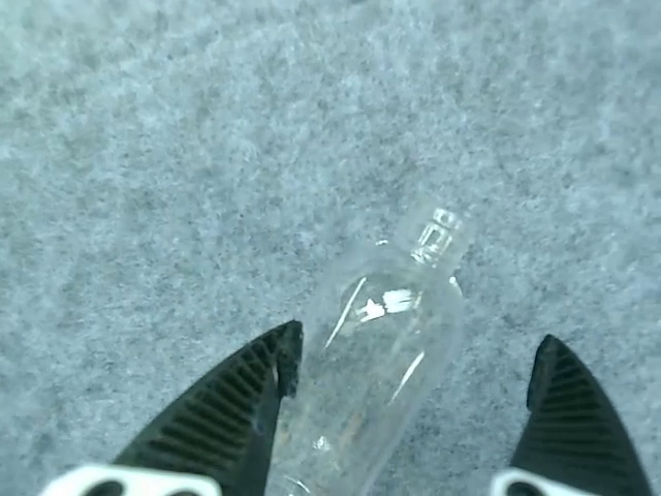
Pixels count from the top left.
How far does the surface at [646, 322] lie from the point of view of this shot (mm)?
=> ~159 mm.
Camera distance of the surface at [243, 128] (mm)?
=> ~135 mm.
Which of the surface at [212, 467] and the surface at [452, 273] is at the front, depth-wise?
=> The surface at [212, 467].
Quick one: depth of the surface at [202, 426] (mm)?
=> ~87 mm.
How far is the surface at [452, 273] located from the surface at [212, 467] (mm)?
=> ~96 mm.
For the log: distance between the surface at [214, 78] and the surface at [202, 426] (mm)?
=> ~92 mm.
